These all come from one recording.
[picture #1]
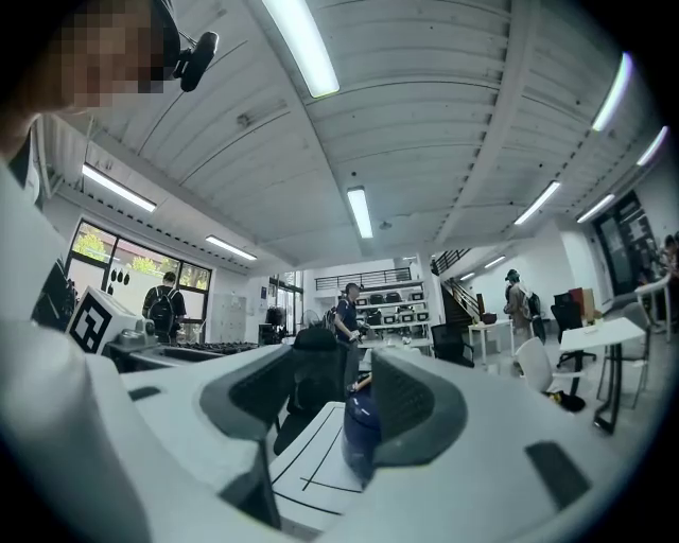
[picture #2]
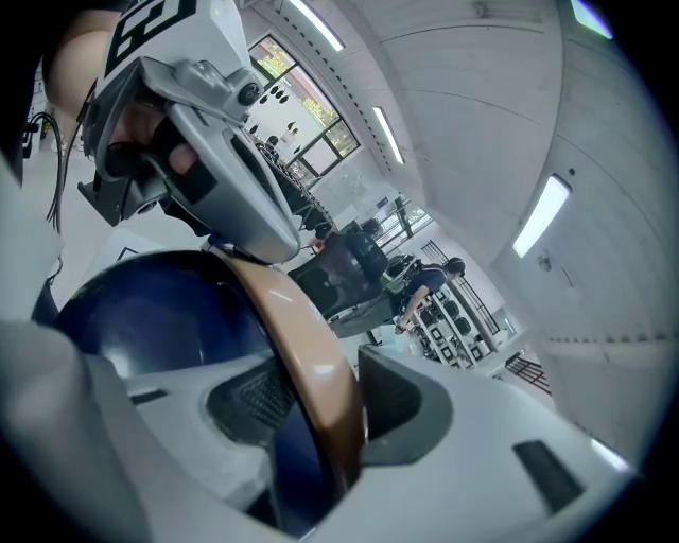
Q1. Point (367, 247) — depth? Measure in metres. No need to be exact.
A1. 1.0 m

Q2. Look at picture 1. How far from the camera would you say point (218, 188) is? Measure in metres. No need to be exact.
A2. 1.7 m

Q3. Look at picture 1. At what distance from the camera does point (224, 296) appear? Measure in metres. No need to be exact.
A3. 3.7 m

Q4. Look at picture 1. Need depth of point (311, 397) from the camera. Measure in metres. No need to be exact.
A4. 1.1 m

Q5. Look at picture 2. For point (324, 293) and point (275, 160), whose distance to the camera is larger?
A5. point (275, 160)

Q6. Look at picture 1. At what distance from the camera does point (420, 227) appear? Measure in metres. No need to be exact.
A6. 3.0 m

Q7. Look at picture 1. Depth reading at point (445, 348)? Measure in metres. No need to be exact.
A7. 1.9 m

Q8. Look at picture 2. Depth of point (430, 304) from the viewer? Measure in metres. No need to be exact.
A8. 2.7 m

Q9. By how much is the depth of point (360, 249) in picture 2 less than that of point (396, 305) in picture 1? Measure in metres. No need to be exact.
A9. 2.1 m

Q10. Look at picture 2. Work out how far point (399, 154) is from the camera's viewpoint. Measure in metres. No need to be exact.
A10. 2.4 m

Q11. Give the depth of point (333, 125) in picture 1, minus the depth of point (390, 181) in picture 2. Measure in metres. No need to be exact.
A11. -3.0 m

